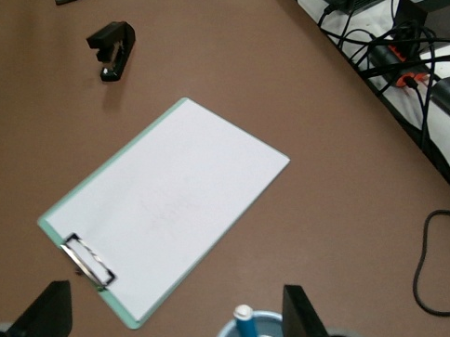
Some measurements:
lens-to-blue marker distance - 11.8 inches.
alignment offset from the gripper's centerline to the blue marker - Right 1.8 inches; down 3.2 inches.
